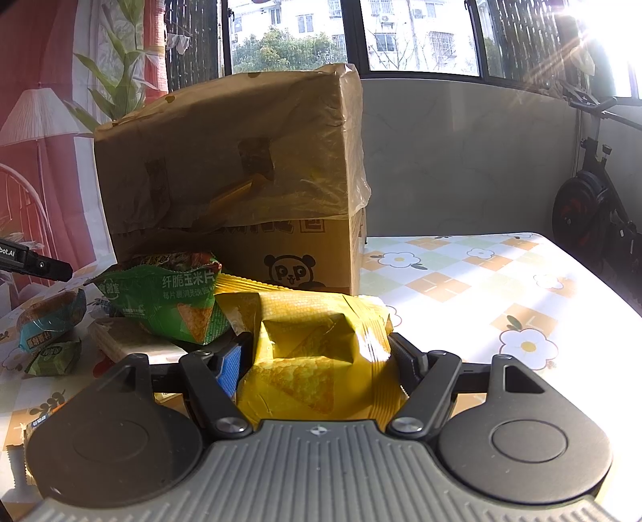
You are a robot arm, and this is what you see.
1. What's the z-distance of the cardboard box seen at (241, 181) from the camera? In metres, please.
~0.237 m.
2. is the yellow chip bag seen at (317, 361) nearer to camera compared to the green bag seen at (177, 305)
Yes.
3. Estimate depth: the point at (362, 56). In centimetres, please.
~133.8 cm.
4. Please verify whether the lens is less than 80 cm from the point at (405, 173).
No.
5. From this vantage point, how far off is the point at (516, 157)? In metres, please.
~1.311 m.
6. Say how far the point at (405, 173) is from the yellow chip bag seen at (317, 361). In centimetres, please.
~148.9 cm.
